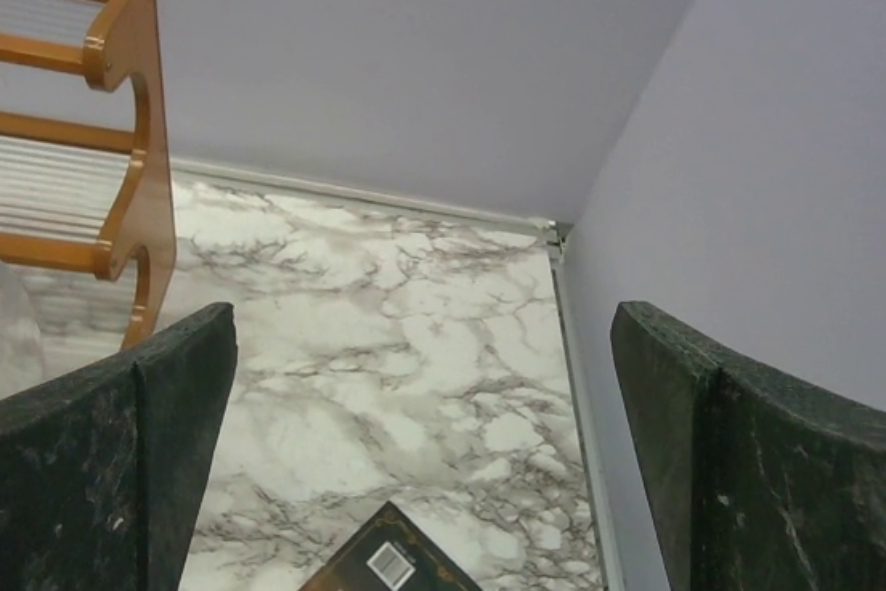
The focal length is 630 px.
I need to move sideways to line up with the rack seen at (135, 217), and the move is 23cm left.
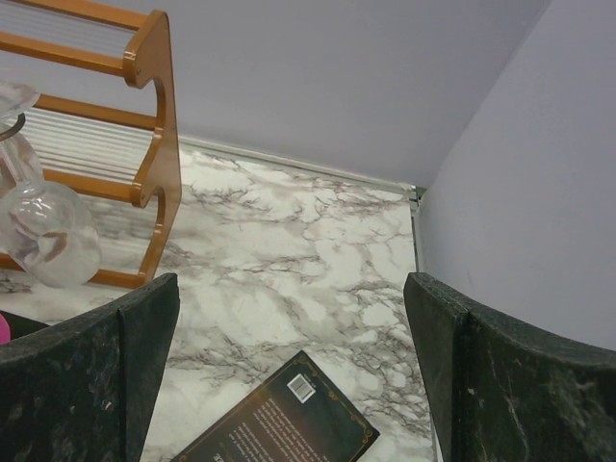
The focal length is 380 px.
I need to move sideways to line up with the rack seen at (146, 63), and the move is 15cm left.
